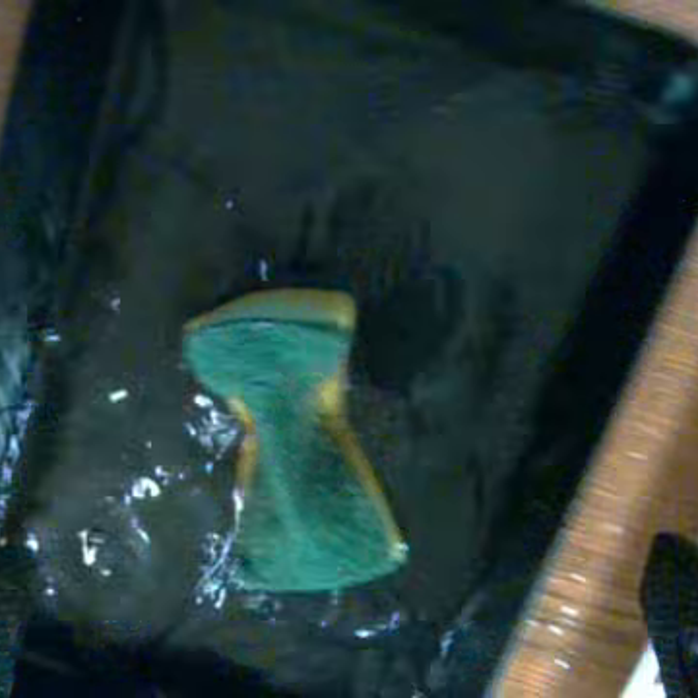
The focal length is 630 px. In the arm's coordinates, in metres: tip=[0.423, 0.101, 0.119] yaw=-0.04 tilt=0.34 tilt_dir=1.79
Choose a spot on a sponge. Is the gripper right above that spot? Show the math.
Sponge: at (289, 456)
Going straight down, the gripper lands at: (369, 400)
Offset right in the image ~ -0.023 m
Offset up in the image ~ -0.012 m
Image right, in the arm's axes = (cos(yaw), sin(yaw)) = (cos(-0.04), sin(-0.04)) = (0.999, -0.040)
Image up, in the arm's axes = (-sin(yaw), cos(yaw)) = (0.040, 0.999)
Move = offset right * image right + offset up * image up = -0.023 * (0.999, -0.040) + (-0.012) * (0.040, 0.999) = (-0.023, -0.011) m
New position = tip + move = (0.423, 0.101) + (-0.023, -0.011) = (0.400, 0.090) m
Length of the move = sqrt((-0.023)**2 + (-0.011)**2) = 0.025 m
Lined up (within 0.02 m)? 0.025 >= 0.02, so no
